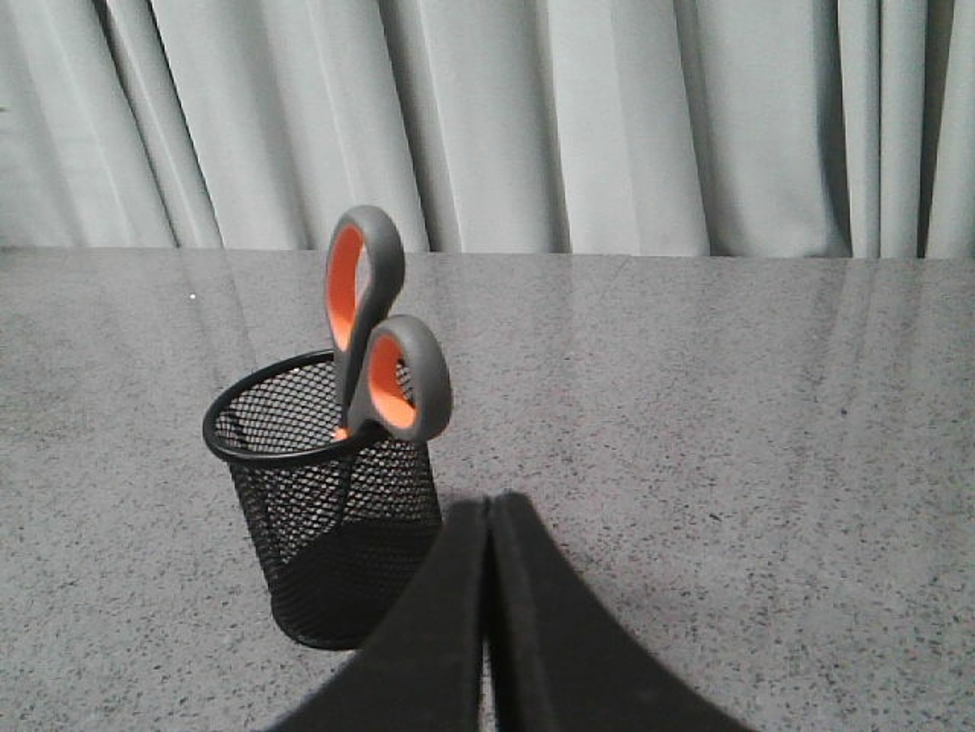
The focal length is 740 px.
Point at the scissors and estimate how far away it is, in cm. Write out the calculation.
Position in the image: (377, 343)
Edges: (376, 208), (395, 437)
Size in pixels = sqrt((395 - 376)**2 + (437 - 208)**2) = 230 px
True size ~ 7.3 cm
Depth = focal length * true size / size in pixels = 740 * 7.3 / 230 = 23.5 cm
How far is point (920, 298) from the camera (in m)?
0.536
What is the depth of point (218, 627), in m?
0.326
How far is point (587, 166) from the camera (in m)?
0.690
